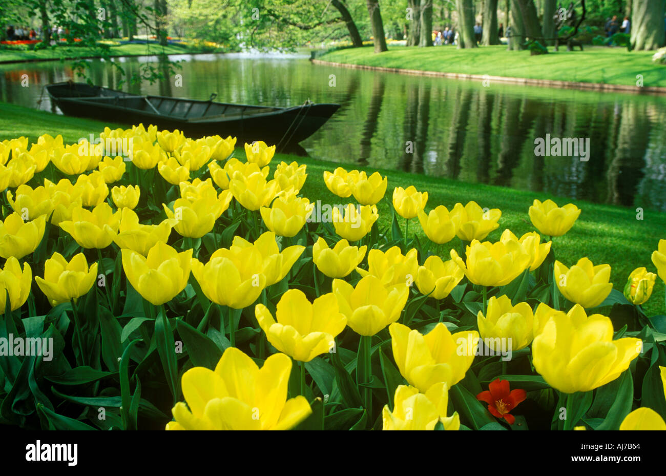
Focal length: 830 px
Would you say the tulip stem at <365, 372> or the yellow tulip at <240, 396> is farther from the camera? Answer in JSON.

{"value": "tulip stem"}

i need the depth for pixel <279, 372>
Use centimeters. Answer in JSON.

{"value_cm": 65.5}

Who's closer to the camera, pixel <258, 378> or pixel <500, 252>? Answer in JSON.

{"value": "pixel <258, 378>"}

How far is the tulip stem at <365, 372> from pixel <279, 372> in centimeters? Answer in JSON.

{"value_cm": 16.3}

